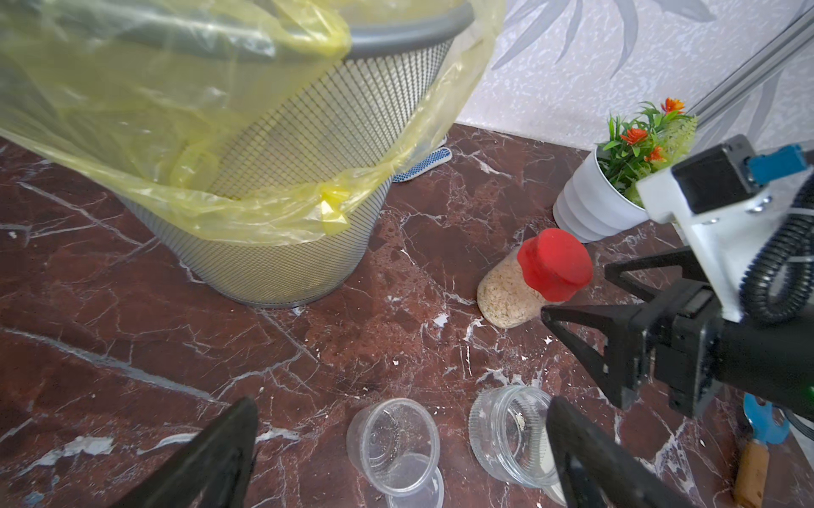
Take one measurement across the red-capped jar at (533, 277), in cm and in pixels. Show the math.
Actual size ~ 13.4 cm
Opposite edges: (480, 308), (585, 248)
Apparent size = sqrt((585 - 480)**2 + (308 - 248)**2) = 121 px
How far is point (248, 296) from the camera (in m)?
0.281
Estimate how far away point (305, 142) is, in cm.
12.2
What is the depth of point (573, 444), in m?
0.076
